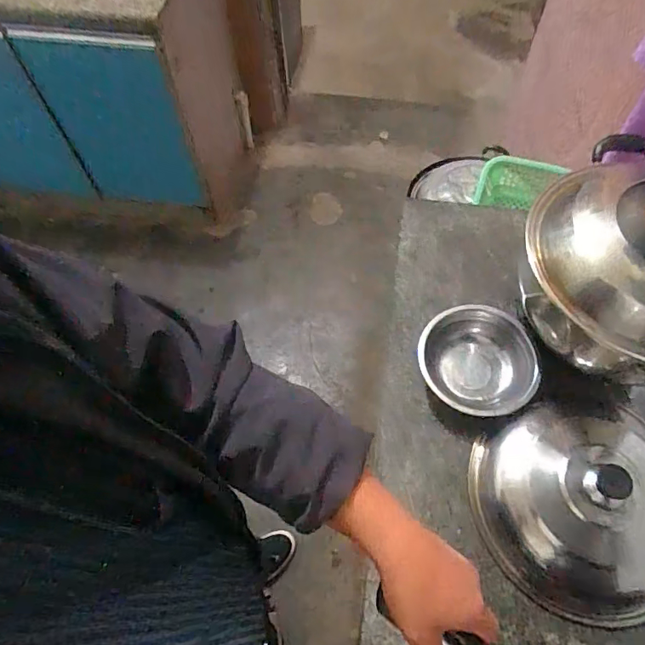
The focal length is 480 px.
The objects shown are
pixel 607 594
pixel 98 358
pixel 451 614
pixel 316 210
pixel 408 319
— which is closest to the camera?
pixel 98 358

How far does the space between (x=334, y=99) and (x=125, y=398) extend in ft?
6.66

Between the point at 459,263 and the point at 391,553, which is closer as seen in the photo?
the point at 391,553

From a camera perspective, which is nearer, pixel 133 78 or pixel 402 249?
pixel 402 249

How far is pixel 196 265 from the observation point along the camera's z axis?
178.1cm

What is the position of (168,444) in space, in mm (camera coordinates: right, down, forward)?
(-102, 82, 328)

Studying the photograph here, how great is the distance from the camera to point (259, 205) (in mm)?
1920

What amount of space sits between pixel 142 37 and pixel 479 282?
3.411 ft

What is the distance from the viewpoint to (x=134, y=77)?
56.43 inches

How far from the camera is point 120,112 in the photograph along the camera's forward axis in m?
1.54

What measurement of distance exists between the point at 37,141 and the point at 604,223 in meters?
1.64

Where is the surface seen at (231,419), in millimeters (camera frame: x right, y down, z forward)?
(-67, 73, 364)

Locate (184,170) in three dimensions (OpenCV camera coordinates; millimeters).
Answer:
(-460, -509, 1668)

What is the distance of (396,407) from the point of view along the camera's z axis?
0.74m

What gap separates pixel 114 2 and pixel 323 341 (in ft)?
3.48

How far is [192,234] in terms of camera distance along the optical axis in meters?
1.80

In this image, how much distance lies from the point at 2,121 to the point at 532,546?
180.2 cm

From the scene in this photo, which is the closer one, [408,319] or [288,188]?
[408,319]

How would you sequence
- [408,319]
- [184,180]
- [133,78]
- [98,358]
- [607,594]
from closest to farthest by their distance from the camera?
[98,358], [607,594], [408,319], [133,78], [184,180]

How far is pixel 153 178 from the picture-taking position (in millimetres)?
1683

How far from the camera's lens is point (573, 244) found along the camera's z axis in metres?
0.67

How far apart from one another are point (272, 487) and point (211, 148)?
1501 millimetres

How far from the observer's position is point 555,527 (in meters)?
0.63
